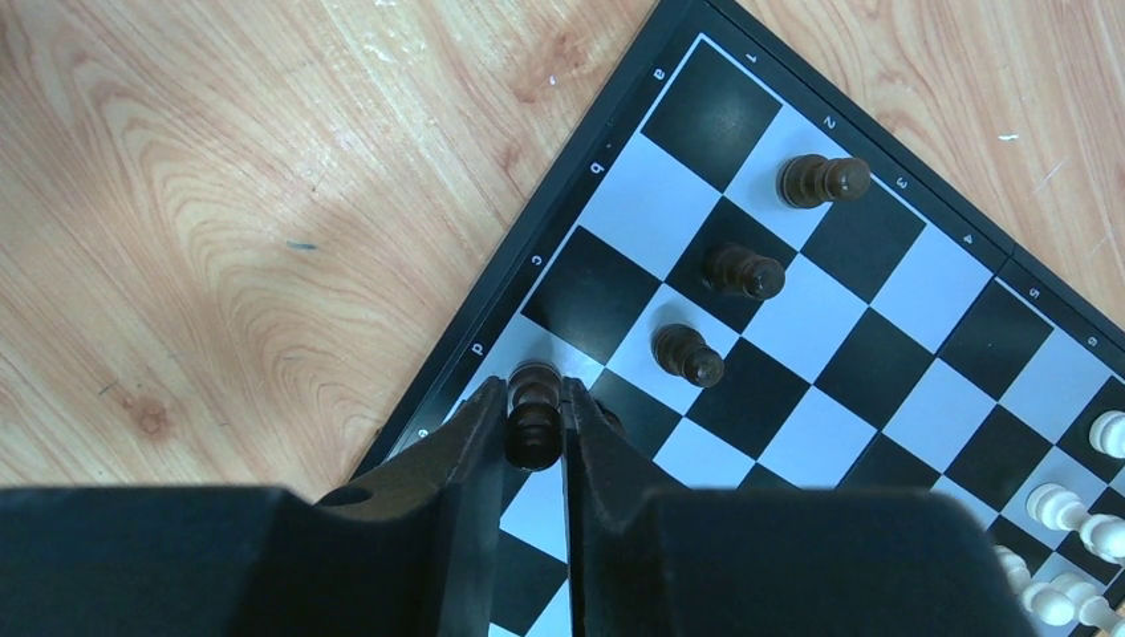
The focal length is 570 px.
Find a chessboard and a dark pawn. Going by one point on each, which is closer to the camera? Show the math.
Chessboard: at (916, 365), depth ≈ 19.1 cm
Dark pawn: at (817, 179), depth ≈ 15.4 cm
Comparison: 15.4 < 19.1
Answer: dark pawn
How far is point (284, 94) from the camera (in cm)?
16.6
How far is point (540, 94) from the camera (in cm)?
17.5
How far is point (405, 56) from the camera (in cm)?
16.8
